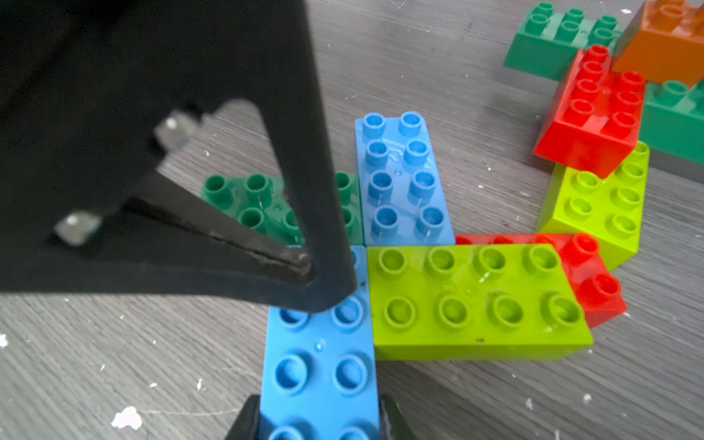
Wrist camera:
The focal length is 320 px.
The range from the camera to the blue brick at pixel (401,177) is 14 centimetres.
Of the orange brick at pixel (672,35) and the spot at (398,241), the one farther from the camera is the orange brick at pixel (672,35).
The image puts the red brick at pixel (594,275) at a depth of 12 centimetres.
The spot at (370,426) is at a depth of 8 centimetres.
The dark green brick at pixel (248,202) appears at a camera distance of 13 centimetres.
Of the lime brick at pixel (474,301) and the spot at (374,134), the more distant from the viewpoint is the spot at (374,134).
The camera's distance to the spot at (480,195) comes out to 17 centimetres.
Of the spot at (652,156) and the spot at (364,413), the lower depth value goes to the spot at (364,413).
